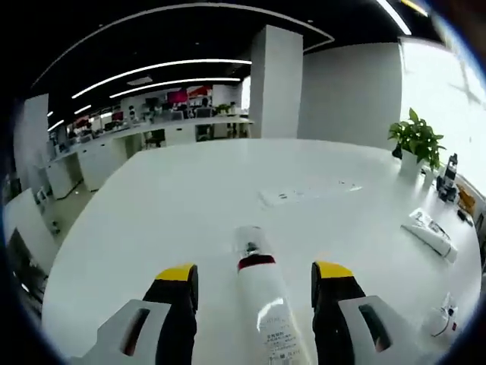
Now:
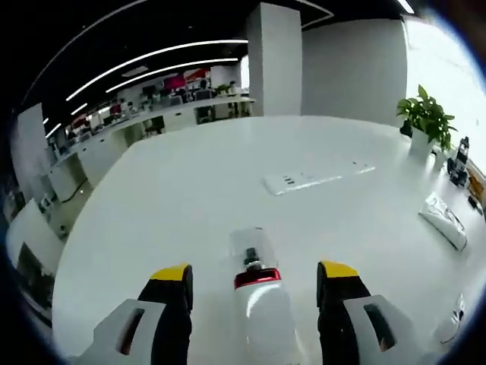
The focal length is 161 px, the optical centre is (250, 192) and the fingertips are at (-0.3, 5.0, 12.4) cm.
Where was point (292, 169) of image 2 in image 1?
[287, 186]
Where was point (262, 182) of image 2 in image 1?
[258, 197]
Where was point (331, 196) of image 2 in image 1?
[322, 209]
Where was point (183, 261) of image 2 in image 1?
[187, 261]
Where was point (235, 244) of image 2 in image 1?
[238, 240]
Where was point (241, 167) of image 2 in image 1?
[240, 182]
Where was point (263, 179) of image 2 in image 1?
[260, 194]
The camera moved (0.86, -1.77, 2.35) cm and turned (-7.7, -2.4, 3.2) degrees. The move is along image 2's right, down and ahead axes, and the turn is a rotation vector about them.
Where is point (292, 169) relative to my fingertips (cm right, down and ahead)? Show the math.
Same point in image 1: (287, 186)
Lens distortion: small
Without the rotation = (287, 186) rotated by (7.7, 2.4, -3.2) degrees = (294, 162)
Shift in y = 162 - 169 = -7 px, too small to triangulate
Depth by eye ≈ 31.2 cm
Right of the camera ≈ 8.4 cm
Down from the camera ≈ -4.6 cm
From the fingertips = (right, down, depth) - fingertips = (8.4, -4.6, 31.2) - (-0.3, 5.0, 12.4) = (8.7, -9.6, 18.8) cm
Between the fingers? no
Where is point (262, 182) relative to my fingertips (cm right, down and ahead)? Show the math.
Same point in image 1: (258, 197)
Lens distortion: small
Without the rotation = (258, 197) rotated by (7.7, 2.4, -3.2) degrees = (265, 175)
Shift in y = 175 - 182 = -7 px, too small to triangulate
Depth by eye ≈ 27.7 cm
Right of the camera = (x - centre x) * depth / focal length = (262 - 250) * 27.7 / 161 = 2.1 cm
Down from the camera = (y - centre y) * depth / focal length = (182 - 192) * 27.7 / 161 = -1.7 cm
From the fingertips = (right, down, depth) - fingertips = (2.1, -1.7, 27.7) - (-0.3, 5.0, 12.4) = (2.4, -6.7, 15.3) cm
Between the fingers? no
